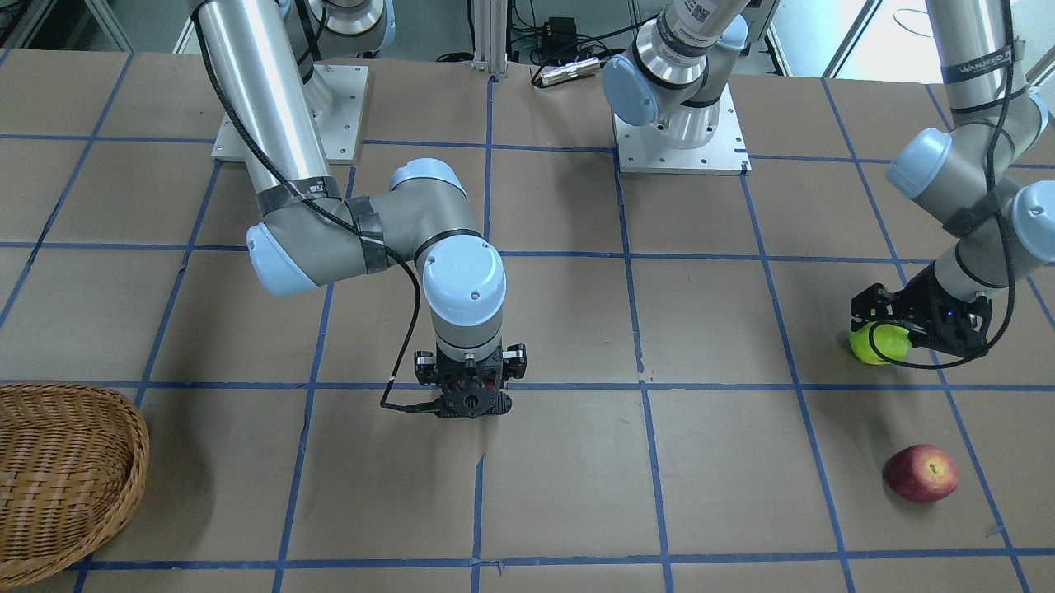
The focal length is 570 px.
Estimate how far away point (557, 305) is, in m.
0.93
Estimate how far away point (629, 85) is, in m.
0.89
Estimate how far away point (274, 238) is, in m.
0.55
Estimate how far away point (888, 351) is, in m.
0.84
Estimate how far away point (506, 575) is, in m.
0.73
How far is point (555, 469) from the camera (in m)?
0.80
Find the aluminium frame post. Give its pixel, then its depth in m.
(490, 17), 1.089 m
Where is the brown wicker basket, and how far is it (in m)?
(74, 457), 0.758 m
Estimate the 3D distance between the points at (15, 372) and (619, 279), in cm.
90.9
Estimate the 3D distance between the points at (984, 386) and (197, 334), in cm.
121.8
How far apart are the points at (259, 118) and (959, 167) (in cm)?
73.5
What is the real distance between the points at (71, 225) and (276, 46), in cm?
67.6
